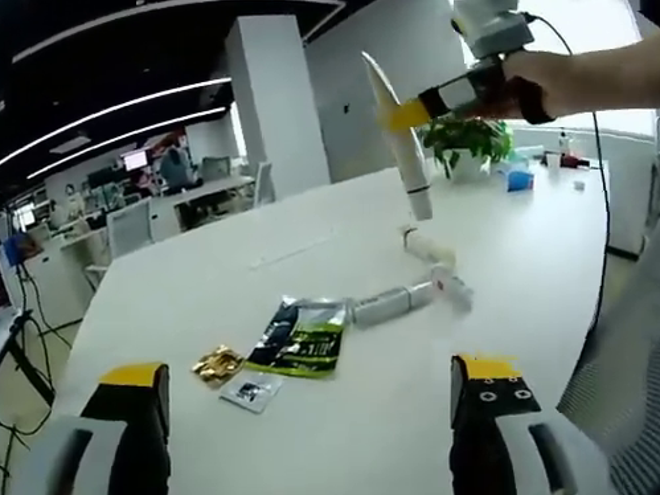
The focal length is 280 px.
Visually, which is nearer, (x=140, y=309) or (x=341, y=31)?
(x=140, y=309)

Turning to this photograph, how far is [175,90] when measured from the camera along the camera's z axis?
3.82 m

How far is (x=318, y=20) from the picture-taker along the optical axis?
9.653 feet

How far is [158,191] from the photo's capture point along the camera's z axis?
11.117 ft

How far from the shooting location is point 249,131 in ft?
9.65

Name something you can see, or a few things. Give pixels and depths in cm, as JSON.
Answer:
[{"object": "small packet", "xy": [249, 392], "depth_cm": 28.2}, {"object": "small white bottle", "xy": [423, 245], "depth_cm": 48.5}, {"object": "black-and-green sachet", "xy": [303, 336], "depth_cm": 36.4}, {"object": "silvery tube", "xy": [393, 303], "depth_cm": 37.1}, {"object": "white tube", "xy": [394, 140], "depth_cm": 25.9}, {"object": "gold wrapper", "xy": [212, 367], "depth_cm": 32.4}]

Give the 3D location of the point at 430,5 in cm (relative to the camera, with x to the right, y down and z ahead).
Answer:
(103.9, -230.4, 183.0)

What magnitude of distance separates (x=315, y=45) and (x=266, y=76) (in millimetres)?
1538

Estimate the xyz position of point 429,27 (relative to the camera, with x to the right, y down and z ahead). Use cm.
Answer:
(102.5, -212.4, 199.2)

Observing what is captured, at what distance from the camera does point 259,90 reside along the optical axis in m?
2.60

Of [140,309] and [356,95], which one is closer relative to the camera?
[140,309]

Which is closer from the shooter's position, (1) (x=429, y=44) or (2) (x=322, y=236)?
(2) (x=322, y=236)

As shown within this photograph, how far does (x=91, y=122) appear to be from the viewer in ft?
11.45

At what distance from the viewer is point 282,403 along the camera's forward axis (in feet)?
0.88

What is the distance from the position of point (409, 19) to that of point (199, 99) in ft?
15.20

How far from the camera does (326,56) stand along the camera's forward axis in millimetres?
3362

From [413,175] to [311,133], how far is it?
3.04m

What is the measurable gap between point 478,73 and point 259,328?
41.7 cm
